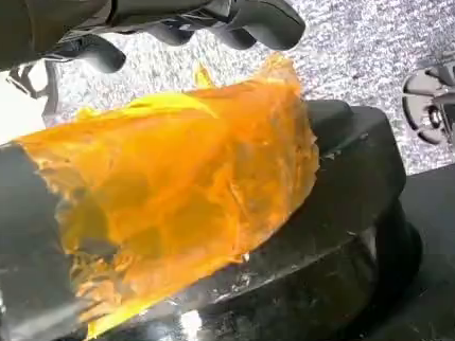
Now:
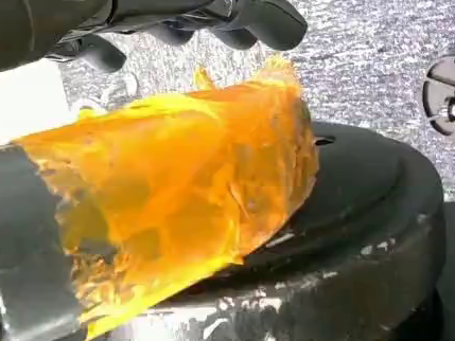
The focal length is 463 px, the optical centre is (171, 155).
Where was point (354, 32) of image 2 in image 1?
[327, 65]
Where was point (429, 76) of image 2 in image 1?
[405, 92]
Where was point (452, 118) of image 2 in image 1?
[435, 124]
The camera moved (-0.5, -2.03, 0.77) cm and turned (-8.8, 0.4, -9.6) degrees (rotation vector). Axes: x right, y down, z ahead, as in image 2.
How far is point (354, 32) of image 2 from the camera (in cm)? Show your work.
Match in image 1: (327, 65)
Lens distortion: small
Corrected for the turn = (327, 65) rotated by (8.8, -0.4, 9.6) degrees = (349, 18)
Disparity in y = 18 - 32 = -14 px
Pixels from centre = 18 - 155 = -137 px
Depth = (focal length * move down - pixels from centre * move ahead) / disparity = (463 * (-2.03) - (-137) * 0.77) / (-14) = (-939.89 - (-105.49)) / (-14) = -834.4 / (-14) = 59.6 cm
